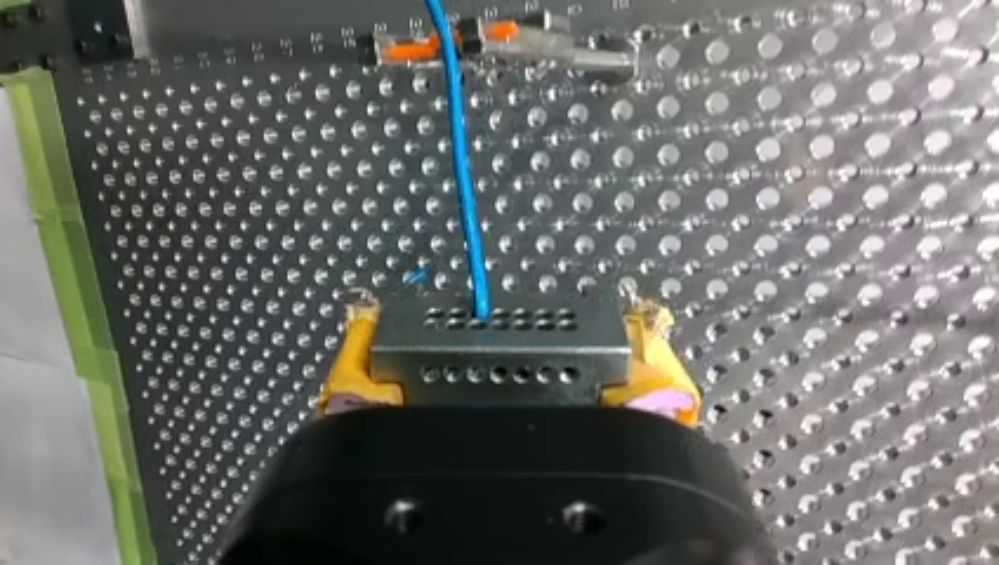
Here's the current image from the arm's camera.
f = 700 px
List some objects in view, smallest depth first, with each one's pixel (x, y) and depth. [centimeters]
- orange and gray connector: [658, 382]; 11.9 cm
- green tape strip: [64, 241]; 50.1 cm

